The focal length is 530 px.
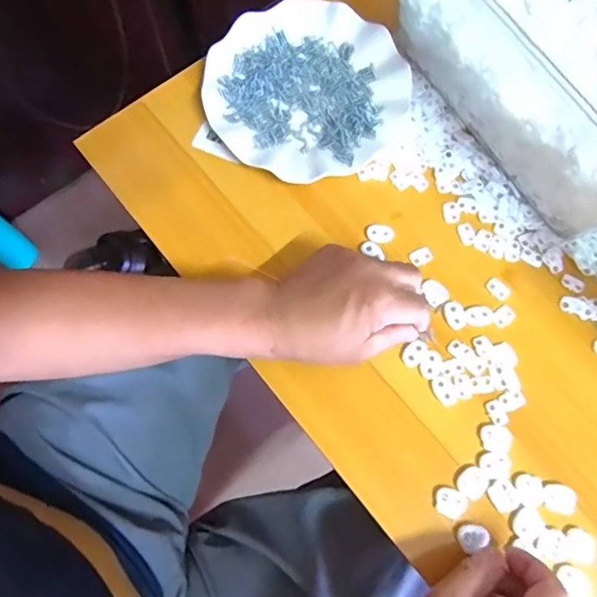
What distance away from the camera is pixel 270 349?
37.4 cm

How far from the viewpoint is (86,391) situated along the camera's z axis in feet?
1.59

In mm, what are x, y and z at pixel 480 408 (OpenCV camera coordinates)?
(142, 86, 419)

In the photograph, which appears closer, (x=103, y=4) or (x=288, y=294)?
(x=288, y=294)

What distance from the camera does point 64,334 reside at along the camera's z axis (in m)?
0.34

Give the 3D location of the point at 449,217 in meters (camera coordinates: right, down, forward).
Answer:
(0.132, -0.072, 0.464)

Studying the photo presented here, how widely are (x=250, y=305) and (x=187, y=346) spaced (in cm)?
5.3

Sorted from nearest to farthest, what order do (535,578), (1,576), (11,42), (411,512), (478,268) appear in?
1. (1,576)
2. (535,578)
3. (411,512)
4. (478,268)
5. (11,42)

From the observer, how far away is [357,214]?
1.511ft

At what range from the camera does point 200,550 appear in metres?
0.49

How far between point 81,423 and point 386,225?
0.33 m

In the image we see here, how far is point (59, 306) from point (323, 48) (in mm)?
341

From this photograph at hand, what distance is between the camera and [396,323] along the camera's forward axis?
1.246 feet

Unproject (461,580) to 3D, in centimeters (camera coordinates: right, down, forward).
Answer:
(10.4, 18.0, 34.4)

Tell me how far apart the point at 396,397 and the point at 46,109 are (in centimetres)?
71.8

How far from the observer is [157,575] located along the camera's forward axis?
456 mm

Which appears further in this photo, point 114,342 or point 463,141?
point 463,141

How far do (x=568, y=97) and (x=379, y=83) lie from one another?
0.516 ft

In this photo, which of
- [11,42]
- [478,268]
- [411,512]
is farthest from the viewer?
[11,42]

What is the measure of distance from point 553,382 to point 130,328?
32.7cm

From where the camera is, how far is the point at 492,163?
471 mm

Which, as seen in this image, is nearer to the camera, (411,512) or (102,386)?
(411,512)

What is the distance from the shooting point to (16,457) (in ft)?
1.54
